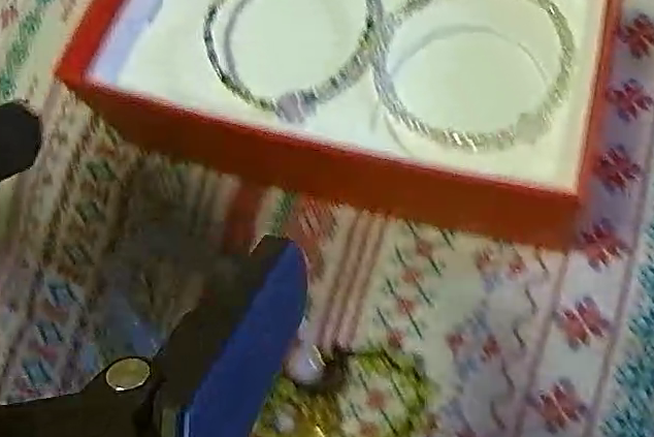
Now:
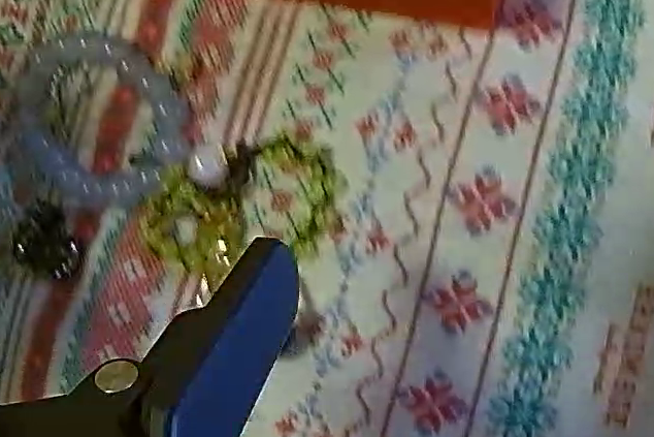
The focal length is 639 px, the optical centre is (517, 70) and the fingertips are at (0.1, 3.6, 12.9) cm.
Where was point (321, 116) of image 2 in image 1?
[411, 327]
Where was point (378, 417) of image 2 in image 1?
out of view
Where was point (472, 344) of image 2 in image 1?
out of view
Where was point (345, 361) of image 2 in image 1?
out of view
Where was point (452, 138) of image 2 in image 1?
[532, 352]
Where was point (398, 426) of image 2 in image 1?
out of view
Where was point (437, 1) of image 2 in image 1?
[517, 228]
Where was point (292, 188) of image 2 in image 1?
[386, 389]
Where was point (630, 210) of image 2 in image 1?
out of view
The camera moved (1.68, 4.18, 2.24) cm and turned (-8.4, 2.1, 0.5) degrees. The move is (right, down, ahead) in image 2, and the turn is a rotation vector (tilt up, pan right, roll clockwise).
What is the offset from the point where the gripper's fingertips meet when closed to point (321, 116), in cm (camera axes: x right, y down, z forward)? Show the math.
Match in image 1: (411, 327)
Lens distortion: too large to triangulate
Depth by eye ~ 18.3 cm
Right of the camera ~ -5.8 cm
Down from the camera ~ 1.4 cm
Offset = (right, down, depth) - fingertips = (-5.8, 1.4, 18.3) - (0.1, 3.6, 12.9) = (-5.9, -2.2, 5.4) cm
If I closed now, would that point be between the fingertips? no
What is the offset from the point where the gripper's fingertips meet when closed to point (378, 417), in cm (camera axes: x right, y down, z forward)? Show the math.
Match in image 1: out of view, so can't triangulate
Depth by eye ~ 15.3 cm
Right of the camera ~ -3.8 cm
Down from the camera ~ 9.5 cm
Offset = (right, down, depth) - fingertips = (-3.8, 9.5, 15.3) - (0.1, 3.6, 12.9) = (-3.9, 5.9, 2.4) cm
If I closed now, would that point be between the fingertips? no
